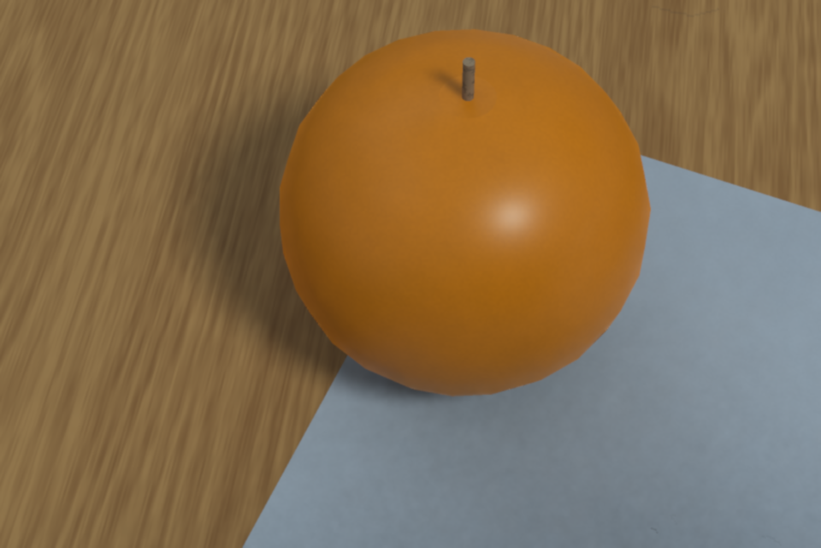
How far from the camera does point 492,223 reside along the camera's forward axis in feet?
1.003

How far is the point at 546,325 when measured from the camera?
317 mm

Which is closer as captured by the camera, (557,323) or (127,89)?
(557,323)

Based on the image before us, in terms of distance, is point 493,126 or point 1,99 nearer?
point 493,126

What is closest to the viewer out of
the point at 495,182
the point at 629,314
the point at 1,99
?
the point at 495,182

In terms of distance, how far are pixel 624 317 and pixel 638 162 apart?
0.055 meters

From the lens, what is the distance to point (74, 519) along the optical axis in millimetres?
344

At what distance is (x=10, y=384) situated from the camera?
14.38 inches

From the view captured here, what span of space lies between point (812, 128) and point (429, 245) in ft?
0.495

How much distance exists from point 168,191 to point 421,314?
113 millimetres

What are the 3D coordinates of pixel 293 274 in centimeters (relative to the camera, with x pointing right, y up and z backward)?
(-2.6, 0.0, -33.6)

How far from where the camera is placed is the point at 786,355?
36.9 cm

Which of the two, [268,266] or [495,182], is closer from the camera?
[495,182]

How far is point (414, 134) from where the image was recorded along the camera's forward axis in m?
0.312

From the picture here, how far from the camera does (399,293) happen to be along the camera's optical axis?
312mm

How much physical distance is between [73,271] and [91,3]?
0.095 m

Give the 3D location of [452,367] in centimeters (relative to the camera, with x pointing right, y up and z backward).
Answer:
(0.9, -2.0, -32.2)

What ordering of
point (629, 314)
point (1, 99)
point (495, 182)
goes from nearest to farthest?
point (495, 182)
point (629, 314)
point (1, 99)

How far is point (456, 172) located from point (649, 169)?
4.33 inches

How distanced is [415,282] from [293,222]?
0.112 feet

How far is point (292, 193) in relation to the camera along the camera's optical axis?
32.9cm

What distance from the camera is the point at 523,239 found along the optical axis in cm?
30.8

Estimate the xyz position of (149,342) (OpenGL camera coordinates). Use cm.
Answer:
(-6.3, -1.6, -37.2)
